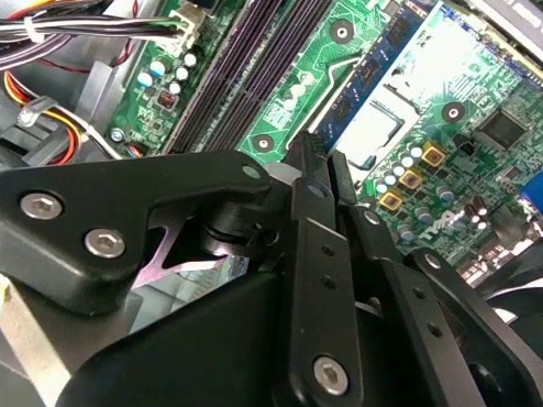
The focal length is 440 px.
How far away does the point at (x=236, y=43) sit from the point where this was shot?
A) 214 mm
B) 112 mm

A)

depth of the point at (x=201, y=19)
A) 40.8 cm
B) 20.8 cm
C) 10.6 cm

B)

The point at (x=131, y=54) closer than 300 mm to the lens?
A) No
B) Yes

B)

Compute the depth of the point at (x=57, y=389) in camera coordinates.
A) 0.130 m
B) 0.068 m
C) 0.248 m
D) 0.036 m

B)

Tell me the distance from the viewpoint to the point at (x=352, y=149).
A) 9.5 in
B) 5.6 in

A)

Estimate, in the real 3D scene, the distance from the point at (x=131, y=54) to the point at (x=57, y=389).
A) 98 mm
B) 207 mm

B)

